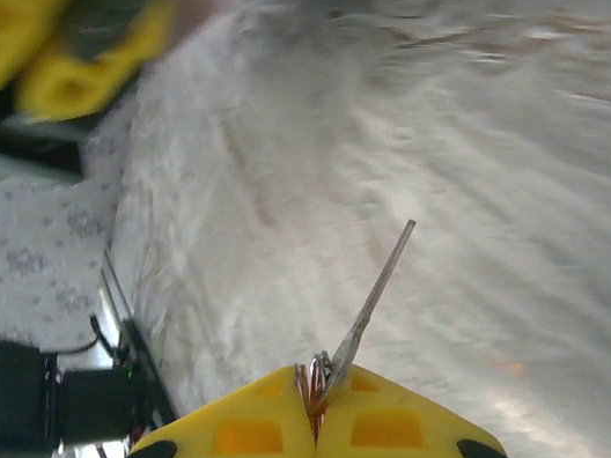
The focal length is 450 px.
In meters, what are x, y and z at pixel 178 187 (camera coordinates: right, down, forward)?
(-0.108, -0.035, 0.386)

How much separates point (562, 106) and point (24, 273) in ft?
2.22

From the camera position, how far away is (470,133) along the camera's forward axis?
13.8cm

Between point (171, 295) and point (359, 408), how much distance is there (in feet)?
1.06

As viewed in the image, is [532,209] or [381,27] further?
[381,27]

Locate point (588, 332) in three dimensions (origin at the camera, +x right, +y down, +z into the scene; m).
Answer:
(0.067, 0.024, 0.105)

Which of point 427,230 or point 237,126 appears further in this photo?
point 237,126

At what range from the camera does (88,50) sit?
123mm

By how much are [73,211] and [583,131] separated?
0.64m

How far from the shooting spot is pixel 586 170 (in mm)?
108

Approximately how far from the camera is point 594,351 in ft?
0.34

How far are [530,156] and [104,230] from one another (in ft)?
2.08

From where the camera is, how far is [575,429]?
10.5cm

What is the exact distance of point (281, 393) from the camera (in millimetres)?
80

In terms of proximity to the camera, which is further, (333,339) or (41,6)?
(333,339)

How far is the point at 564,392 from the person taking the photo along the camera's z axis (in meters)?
0.11

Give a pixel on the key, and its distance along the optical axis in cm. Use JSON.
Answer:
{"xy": [377, 289], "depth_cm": 16.1}

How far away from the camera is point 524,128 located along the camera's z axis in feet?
0.40
